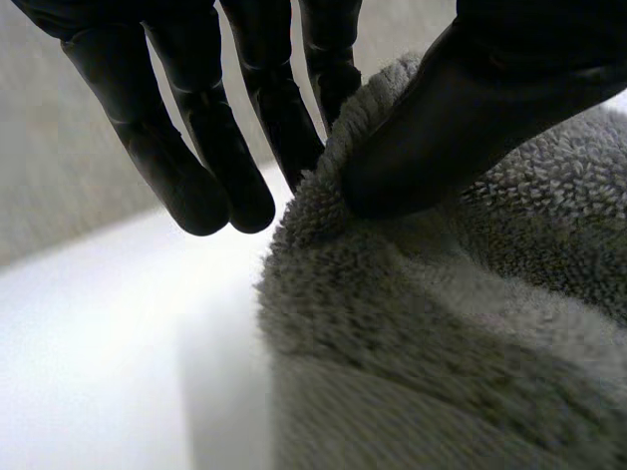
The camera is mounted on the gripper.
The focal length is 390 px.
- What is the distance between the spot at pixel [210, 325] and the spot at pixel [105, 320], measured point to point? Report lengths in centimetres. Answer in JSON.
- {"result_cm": 11.3}
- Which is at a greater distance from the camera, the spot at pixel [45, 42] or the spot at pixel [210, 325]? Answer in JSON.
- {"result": "spot at pixel [45, 42]"}
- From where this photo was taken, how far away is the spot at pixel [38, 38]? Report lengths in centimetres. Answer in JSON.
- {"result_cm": 46.2}
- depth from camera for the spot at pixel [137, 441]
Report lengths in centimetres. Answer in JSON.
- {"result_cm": 21.3}
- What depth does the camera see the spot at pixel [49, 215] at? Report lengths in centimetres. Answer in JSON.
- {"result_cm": 53.2}
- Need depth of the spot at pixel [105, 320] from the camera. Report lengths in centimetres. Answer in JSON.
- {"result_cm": 33.2}
